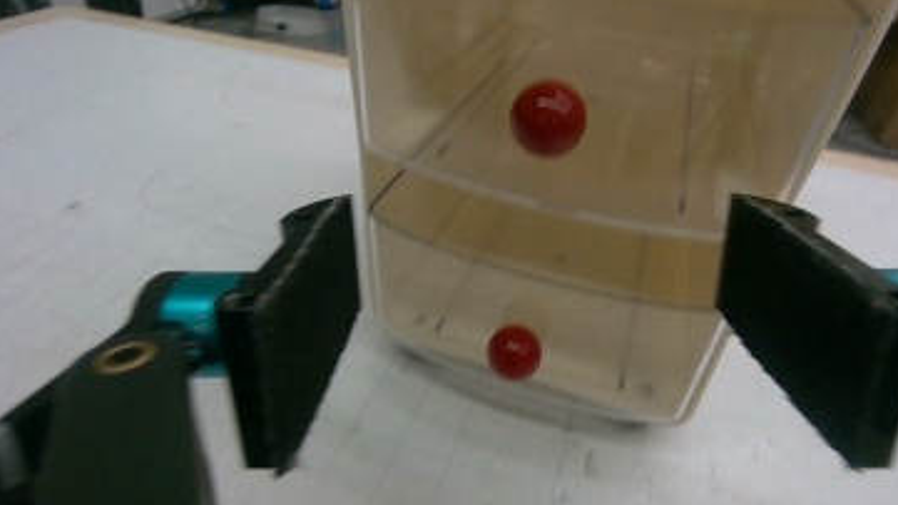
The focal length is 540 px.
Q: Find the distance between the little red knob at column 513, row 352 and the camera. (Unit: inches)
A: 6.5 inches.
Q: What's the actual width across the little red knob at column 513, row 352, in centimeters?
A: 1.6 centimeters.
